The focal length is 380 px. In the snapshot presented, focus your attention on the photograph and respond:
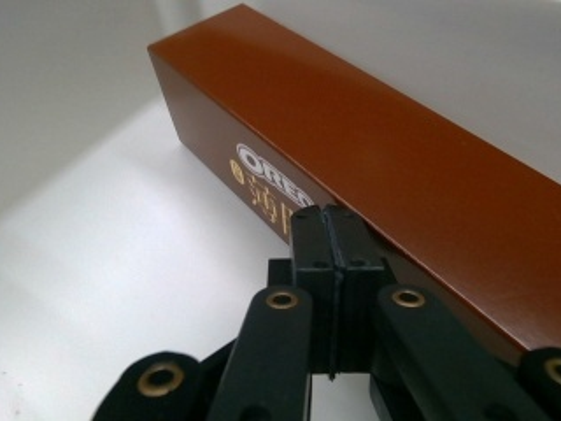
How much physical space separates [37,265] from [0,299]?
0.68 inches

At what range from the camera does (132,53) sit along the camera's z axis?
191 millimetres

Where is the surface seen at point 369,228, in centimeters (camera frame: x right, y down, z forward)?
(2.1, 0.4, 8.9)

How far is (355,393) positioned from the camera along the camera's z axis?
127 millimetres

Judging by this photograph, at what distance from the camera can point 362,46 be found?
0.513 feet

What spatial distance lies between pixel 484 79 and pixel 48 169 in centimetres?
19.0

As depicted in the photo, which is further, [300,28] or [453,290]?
[300,28]

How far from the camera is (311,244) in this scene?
81mm

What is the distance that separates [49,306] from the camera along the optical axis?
0.150m

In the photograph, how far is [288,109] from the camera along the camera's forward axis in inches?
5.08

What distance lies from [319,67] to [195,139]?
0.225 ft

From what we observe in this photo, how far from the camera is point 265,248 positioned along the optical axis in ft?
0.523

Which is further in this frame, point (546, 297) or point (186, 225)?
point (186, 225)

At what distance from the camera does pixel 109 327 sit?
0.144 metres

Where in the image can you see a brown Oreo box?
(411, 149)

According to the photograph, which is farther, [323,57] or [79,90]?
[79,90]

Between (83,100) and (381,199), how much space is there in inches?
6.09

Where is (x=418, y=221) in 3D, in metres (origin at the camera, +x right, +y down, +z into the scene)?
(0.032, 0.003, 0.087)
